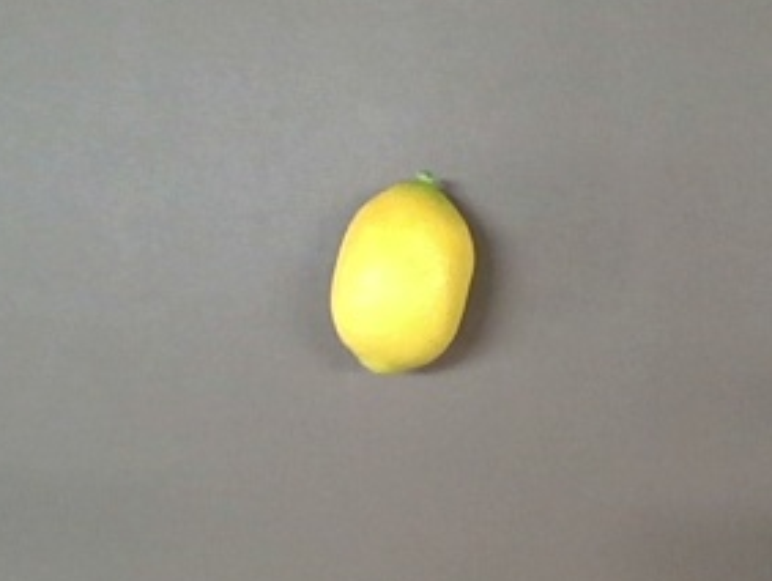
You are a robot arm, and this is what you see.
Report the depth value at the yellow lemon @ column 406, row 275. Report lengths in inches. 18.4
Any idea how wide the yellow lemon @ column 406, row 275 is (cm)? 6.1
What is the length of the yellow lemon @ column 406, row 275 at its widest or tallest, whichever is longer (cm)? 9.3
